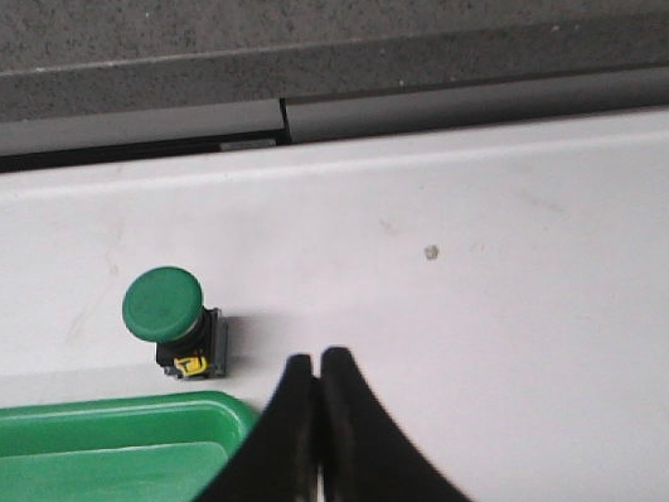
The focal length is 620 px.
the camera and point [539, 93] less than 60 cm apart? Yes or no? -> Yes.
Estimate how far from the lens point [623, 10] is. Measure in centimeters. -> Roughly 33.3 cm from the viewpoint.
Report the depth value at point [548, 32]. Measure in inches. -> Estimated at 13.3 in.
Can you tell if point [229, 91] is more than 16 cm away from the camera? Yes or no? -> Yes.
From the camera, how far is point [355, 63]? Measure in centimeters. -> Its depth is about 34.9 cm.
